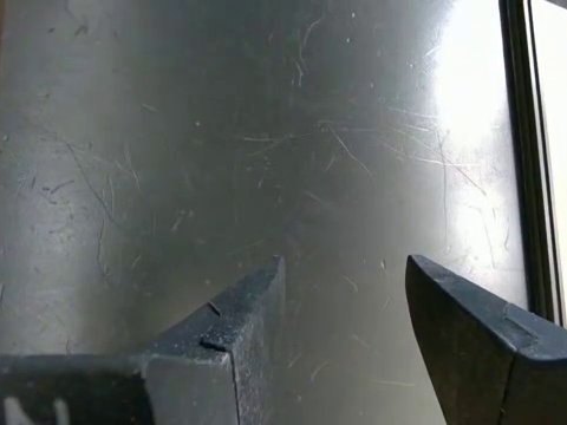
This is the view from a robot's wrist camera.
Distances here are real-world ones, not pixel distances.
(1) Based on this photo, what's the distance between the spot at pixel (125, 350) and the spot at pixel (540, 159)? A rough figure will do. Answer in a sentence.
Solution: A string stretched from the spot at pixel (125, 350) to the spot at pixel (540, 159) would measure 42 cm.
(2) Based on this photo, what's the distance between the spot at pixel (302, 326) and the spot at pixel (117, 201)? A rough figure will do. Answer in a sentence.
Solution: A string stretched from the spot at pixel (302, 326) to the spot at pixel (117, 201) would measure 16 cm.
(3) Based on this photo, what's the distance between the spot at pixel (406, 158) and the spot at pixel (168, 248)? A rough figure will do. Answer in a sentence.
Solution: A string stretched from the spot at pixel (406, 158) to the spot at pixel (168, 248) would measure 22 cm.
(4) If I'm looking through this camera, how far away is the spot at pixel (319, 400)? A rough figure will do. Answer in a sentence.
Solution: The spot at pixel (319, 400) is at a depth of 29 cm.
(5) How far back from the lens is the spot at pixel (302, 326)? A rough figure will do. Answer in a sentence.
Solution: The range from the camera to the spot at pixel (302, 326) is 29 cm.
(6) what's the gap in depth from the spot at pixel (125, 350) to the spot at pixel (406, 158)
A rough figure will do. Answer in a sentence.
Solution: The additional distance from the camera to the spot at pixel (406, 158), beyond the spot at pixel (125, 350), is 9 cm.
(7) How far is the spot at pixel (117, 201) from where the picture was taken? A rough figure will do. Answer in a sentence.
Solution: Looking through the camera, the spot at pixel (117, 201) is about 26 cm away.
